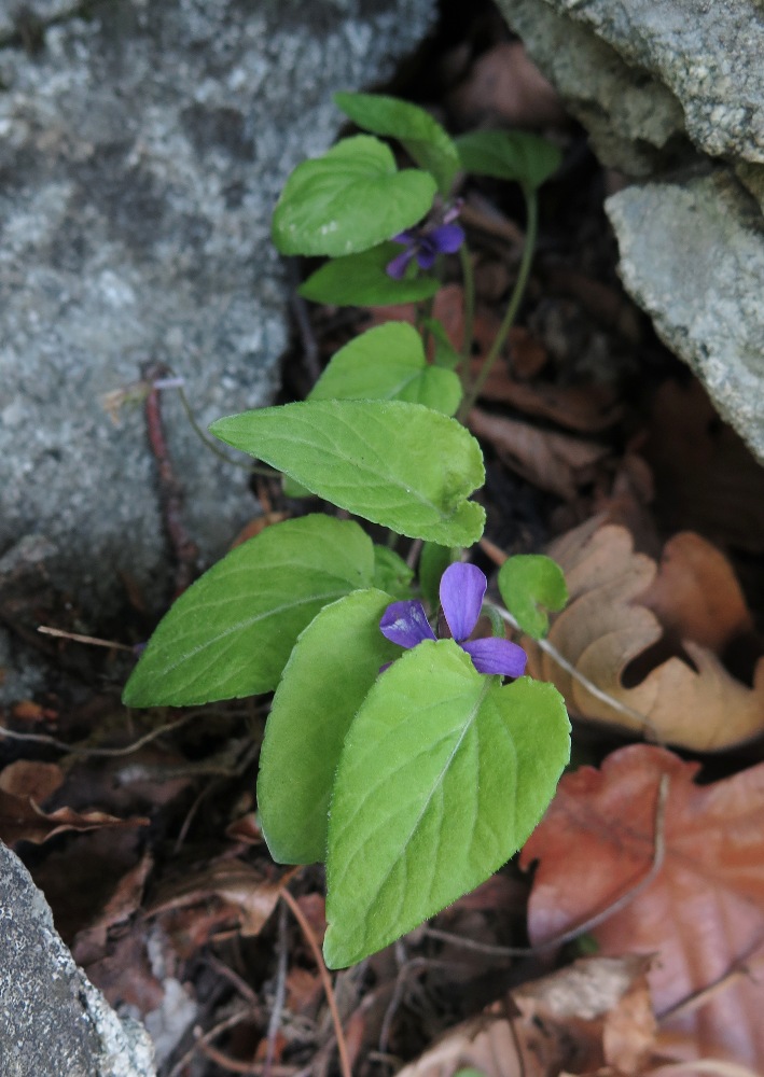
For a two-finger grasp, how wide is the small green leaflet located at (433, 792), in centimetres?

2.4 centimetres.

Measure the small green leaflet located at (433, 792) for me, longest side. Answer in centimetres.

4.1 centimetres.

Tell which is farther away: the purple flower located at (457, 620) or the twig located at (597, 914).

The twig.

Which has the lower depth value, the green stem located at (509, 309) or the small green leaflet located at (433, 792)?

The small green leaflet.

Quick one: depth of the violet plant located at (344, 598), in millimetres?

180 millimetres.

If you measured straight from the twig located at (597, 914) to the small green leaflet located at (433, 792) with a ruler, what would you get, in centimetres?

7.3 centimetres.

